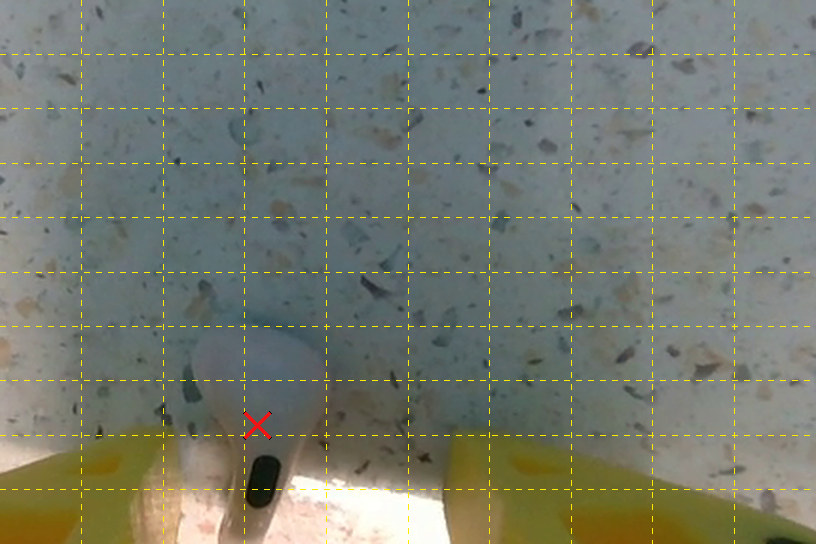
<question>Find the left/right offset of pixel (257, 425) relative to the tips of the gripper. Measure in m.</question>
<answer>left: 0.007 m</answer>
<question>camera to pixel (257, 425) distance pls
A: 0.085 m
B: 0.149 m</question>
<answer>A: 0.085 m</answer>
